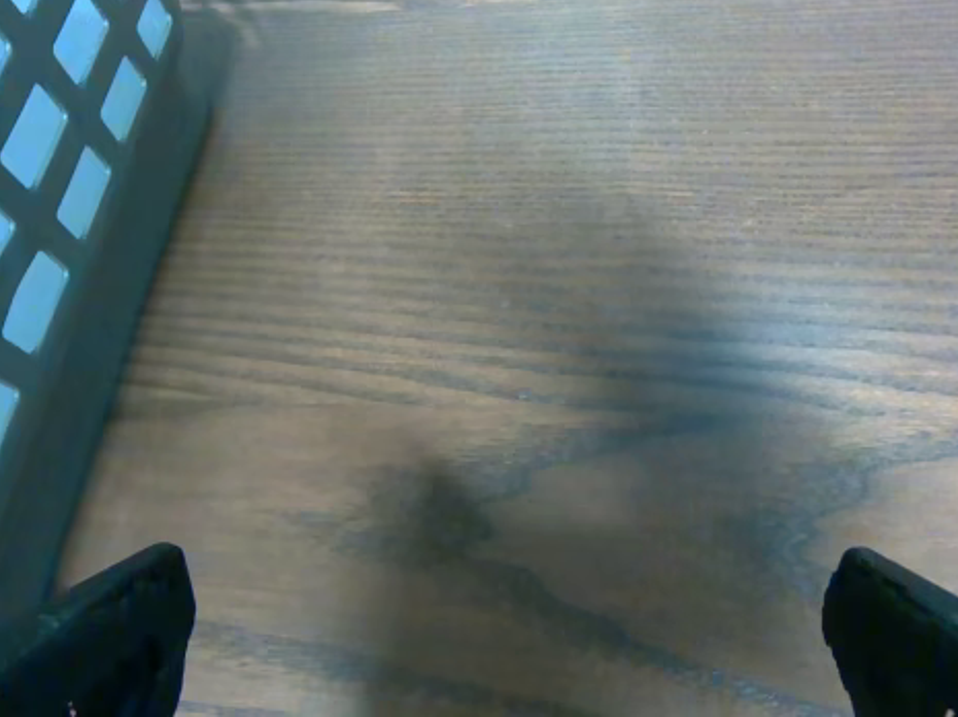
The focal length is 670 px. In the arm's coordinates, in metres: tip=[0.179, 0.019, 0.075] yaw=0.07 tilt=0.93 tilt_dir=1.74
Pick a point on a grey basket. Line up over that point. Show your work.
Grey basket: at (25, 110)
Going straight down, the gripper lands at: (541, 627)
Error right in the image: about -0.119 m
Error up in the image: about 0.113 m
Image right, in the arm's axes = (cos(yaw), sin(yaw)) = (cos(0.07), sin(0.07)) = (0.998, 0.070)
Image up, in the arm's axes = (-sin(yaw), cos(yaw)) = (-0.070, 0.998)
Move = error right * image right + error up * image up = -0.119 * (0.998, 0.070) + 0.113 * (-0.070, 0.998) = (-0.127, 0.104) m
Goal = tip + move = (0.179, 0.019) + (-0.127, 0.104) = (0.052, 0.123) m
Distance to move = sqrt((-0.127)^2 + 0.104^2) = 0.164 m
Lined up before the move (within 0.02 m)? 0.164 >= 0.02, so no
